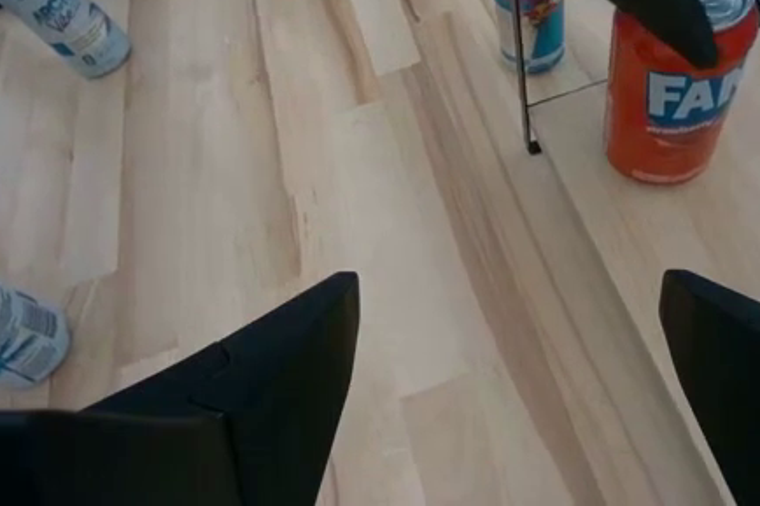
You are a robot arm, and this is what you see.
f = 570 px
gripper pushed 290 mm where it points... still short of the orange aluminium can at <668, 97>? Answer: No.
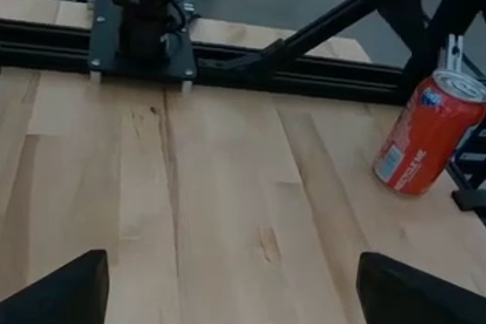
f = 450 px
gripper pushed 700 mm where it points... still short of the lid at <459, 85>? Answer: No.
